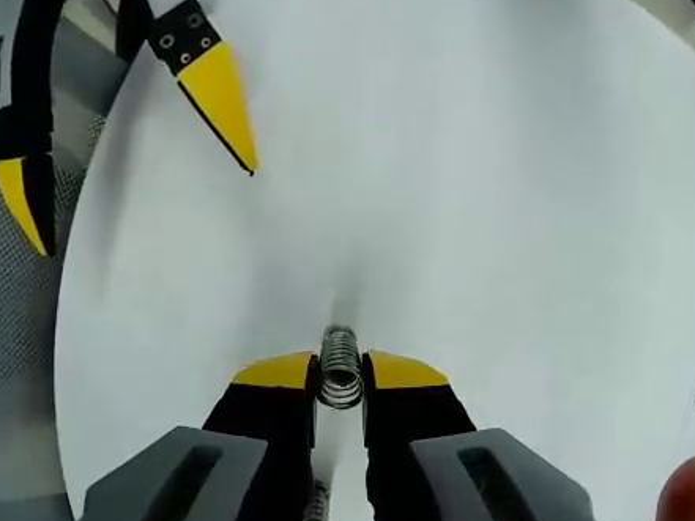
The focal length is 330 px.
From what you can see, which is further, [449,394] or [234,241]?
[234,241]

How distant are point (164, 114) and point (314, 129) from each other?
9.6 cm

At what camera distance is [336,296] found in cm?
16.5

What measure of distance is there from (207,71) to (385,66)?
0.115m

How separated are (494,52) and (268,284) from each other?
0.692ft

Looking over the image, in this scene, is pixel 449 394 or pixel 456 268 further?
pixel 456 268

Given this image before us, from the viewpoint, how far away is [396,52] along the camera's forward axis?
18.0 cm

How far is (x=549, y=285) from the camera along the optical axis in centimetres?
17.1

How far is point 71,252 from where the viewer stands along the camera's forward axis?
15.9 cm

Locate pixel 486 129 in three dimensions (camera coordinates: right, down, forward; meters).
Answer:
(0.085, -0.075, 0.178)

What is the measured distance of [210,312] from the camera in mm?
162

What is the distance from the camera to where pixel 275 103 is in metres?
0.173

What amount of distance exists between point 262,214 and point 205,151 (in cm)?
5.1

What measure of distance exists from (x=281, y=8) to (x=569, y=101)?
0.720 feet

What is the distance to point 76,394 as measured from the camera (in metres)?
0.151

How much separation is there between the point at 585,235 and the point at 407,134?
13.3 cm

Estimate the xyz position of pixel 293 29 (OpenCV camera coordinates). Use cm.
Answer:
(-3.4, -15.0, 17.8)

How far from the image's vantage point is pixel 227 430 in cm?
6.6

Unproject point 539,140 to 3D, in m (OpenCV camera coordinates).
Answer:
(0.125, -0.072, 0.179)

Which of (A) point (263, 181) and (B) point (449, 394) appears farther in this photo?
(A) point (263, 181)

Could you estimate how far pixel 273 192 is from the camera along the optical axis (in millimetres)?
168
